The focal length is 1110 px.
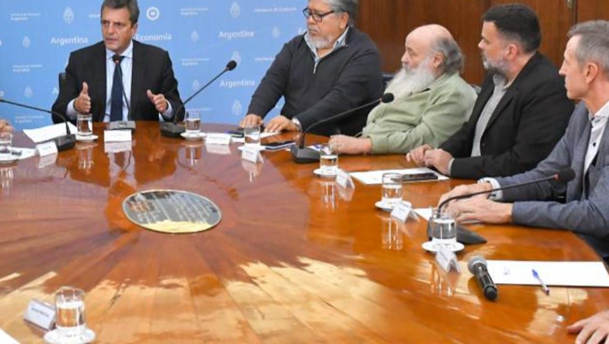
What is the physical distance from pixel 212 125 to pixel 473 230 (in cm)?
239

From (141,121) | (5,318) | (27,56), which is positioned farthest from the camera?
(27,56)

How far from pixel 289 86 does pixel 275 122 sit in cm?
80

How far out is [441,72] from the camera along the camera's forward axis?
4615mm

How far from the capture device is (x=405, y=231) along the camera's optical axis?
3.07m

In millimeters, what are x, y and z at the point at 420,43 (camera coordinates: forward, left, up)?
(4543, -467, 517)

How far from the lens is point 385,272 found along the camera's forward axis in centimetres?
268

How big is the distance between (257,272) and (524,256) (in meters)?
0.70

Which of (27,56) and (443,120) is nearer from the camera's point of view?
(443,120)

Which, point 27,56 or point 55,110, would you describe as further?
point 27,56

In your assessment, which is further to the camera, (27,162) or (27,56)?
(27,56)

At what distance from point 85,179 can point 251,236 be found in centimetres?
100

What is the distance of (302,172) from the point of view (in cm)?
394

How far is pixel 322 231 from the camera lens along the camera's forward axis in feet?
10.1

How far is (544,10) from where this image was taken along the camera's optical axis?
9.25 m

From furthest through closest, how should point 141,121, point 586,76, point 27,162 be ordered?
1. point 141,121
2. point 27,162
3. point 586,76

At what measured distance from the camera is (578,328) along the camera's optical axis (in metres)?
2.28

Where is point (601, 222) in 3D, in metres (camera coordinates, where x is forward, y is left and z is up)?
(3.24, -0.84, -0.15)

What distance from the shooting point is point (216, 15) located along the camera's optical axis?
7154 mm

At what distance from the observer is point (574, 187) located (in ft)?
11.7

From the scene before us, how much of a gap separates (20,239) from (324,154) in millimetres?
1263

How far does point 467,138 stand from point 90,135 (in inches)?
62.3

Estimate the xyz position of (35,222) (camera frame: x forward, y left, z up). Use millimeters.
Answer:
(3156, 781, -146)
